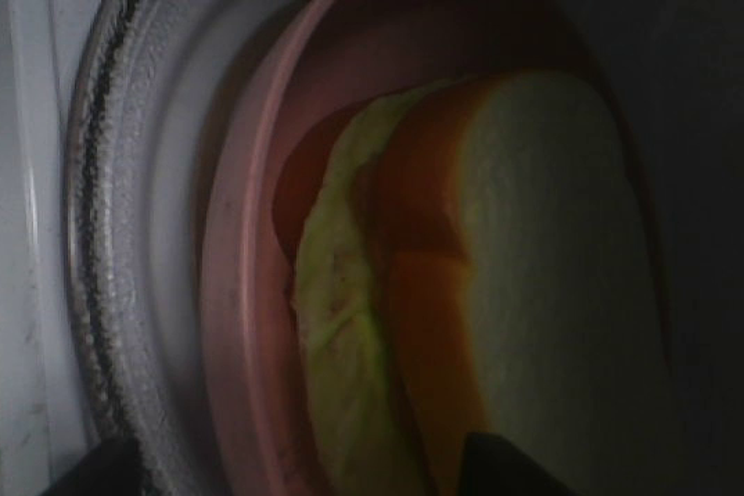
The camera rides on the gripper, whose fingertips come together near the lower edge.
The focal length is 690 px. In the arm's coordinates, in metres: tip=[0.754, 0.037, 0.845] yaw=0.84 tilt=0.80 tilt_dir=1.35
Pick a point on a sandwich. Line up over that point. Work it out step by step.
Sandwich: at (523, 277)
Spot straight below the gripper: (256, 475)
Offset right in the image ≈ 0.067 m
Offset up in the image ≈ 0.039 m
Image right, in the arm's axes = (cos(yaw), sin(yaw)) = (cos(0.84), sin(0.84)) = (0.667, 0.745)
Image up, in the arm's axes = (-sin(yaw), cos(yaw)) = (-0.745, 0.667)
Move = offset right · image right + offset up · image up = 0.067 · (0.667, 0.745) + 0.039 · (-0.745, 0.667) = (0.016, 0.076) m
New position = tip + move = (0.754, 0.037) + (0.016, 0.076) = (0.770, 0.113) m
Length of the move = √(0.016² + 0.076²) = 0.078 m
Already lined up (within 0.02 m)? 0.078 ≥ 0.02, so no
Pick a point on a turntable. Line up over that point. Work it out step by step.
Turntable: at (122, 277)
Spot straight below the gripper: (256, 475)
Offset right in the image ≈ -0.009 m
Offset up in the image ≈ 0.037 m
Image right, in the arm's axes = (cos(yaw), sin(yaw)) = (cos(0.84), sin(0.84)) = (0.667, 0.745)
Image up, in the arm's axes = (-sin(yaw), cos(yaw)) = (-0.745, 0.667)
Move = offset right · image right + offset up · image up = -0.009 · (0.667, 0.745) + 0.037 · (-0.745, 0.667) = (-0.034, 0.018) m
New position = tip + move = (0.754, 0.037) + (-0.034, 0.018) = (0.720, 0.055) m
Length of the move = √((-0.034)² + 0.018²) = 0.038 m
Already lined up (within 0.02 m)? 0.038 ≥ 0.02, so no
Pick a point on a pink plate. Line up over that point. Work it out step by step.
Pink plate: at (238, 348)
Spot straight below the gripper: (256, 475)
Offset right in the image ≈ -0.004 m
Offset up in the image ≈ 0.024 m
Image right, in the arm's axes = (cos(yaw), sin(yaw)) = (cos(0.84), sin(0.84)) = (0.667, 0.745)
Image up, in the arm's axes = (-sin(yaw), cos(yaw)) = (-0.745, 0.667)
Move = offset right · image right + offset up · image up = -0.004 · (0.667, 0.745) + 0.024 · (-0.745, 0.667) = (-0.021, 0.013) m
New position = tip + move = (0.754, 0.037) + (-0.021, 0.013) = (0.733, 0.050) m
Length of the move = √((-0.021)² + 0.013²) = 0.025 m
Already lined up (within 0.02 m)? 0.025 ≥ 0.02, so no
